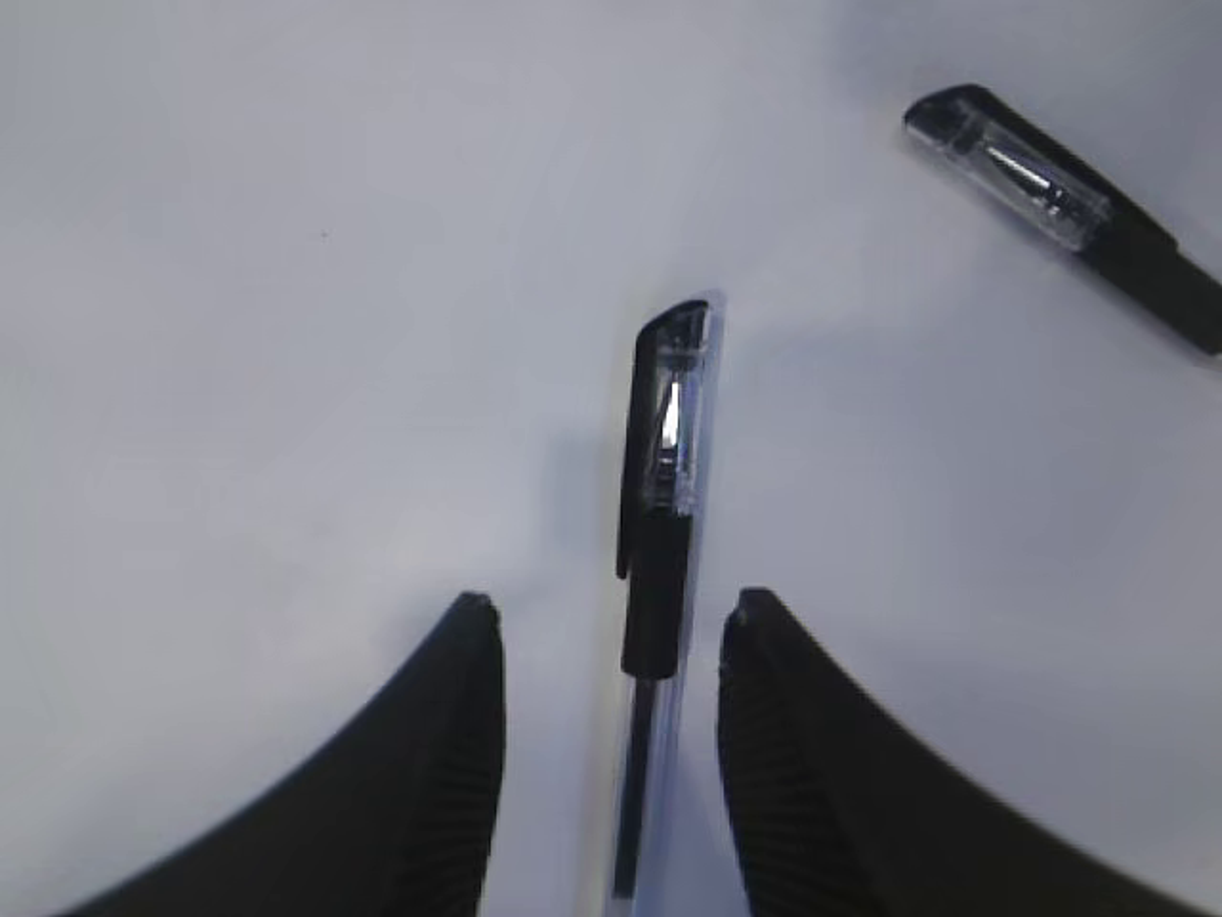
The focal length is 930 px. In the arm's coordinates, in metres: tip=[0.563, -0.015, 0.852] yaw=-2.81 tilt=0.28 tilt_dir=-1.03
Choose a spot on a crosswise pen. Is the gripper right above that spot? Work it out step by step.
Crosswise pen: pixel (661, 516)
Spot straight below the gripper: (616, 521)
Error right in the picture ≈ 0.008 m
Error up in the picture ≈ 0.002 m
Picture right, in the arm's axes = (cos(yaw), sin(yaw)) = (cos(-2.81), sin(-2.81)) = (-0.946, -0.326)
Picture up, in the arm's axes = (-sin(yaw), cos(yaw)) = (0.326, -0.946)
Move = error right × picture right + error up × picture up = 0.008 × (-0.946, -0.326) + 0.002 × (0.326, -0.946) = (-0.007, -0.005) m
Target = tip + move = (0.563, -0.015) + (-0.007, -0.005) = (0.556, -0.020) m
Length of the move = √((-0.007)² + (-0.005)²) = 0.009 m
Lined up (within 0.02 m)? 0.009 < 0.02, so yes
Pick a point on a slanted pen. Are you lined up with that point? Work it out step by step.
Slanted pen: pixel (1070, 193)
Spot straight below the gripper: (616, 521)
Error right in the picture ≈ 0.078 m
Error up in the picture ≈ 0.059 m
Picture right, in the arm's axes = (cos(yaw), sin(yaw)) = (cos(-2.81), sin(-2.81)) = (-0.946, -0.326)
Picture up, in the arm's axes = (-sin(yaw), cos(yaw)) = (0.326, -0.946)
Move = error right × picture right + error up × picture up = 0.078 × (-0.946, -0.326) + 0.059 × (0.326, -0.946) = (-0.055, -0.081) m
Target = tip + move = (0.563, -0.015) + (-0.055, -0.081) = (0.508, -0.096) m
Length of the move = √((-0.055)² + (-0.081)²) = 0.098 m
Lined up (within 0.02 m)? 0.098 ≥ 0.02, so no
